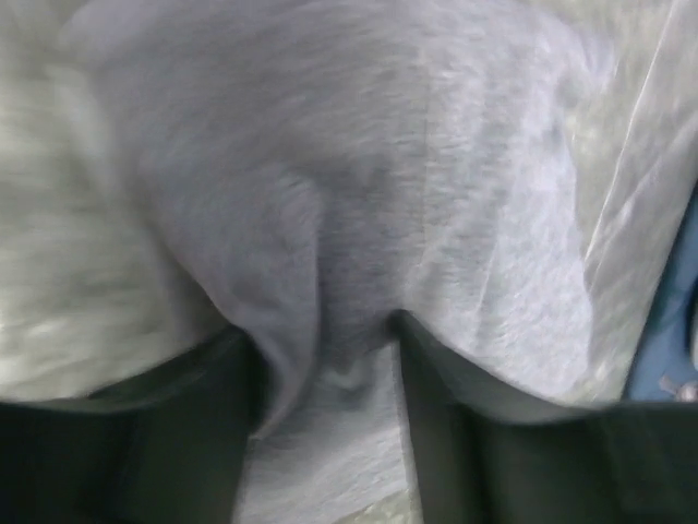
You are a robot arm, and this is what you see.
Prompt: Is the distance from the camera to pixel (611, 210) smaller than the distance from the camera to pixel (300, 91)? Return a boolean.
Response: false

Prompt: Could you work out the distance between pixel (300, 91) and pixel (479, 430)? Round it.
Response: approx. 11 centimeters

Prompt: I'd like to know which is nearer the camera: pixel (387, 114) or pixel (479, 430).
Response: pixel (479, 430)

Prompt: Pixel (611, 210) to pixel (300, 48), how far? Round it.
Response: approx. 22 centimeters

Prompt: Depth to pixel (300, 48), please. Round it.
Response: approx. 12 centimeters

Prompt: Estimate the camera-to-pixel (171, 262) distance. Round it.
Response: approx. 13 centimeters

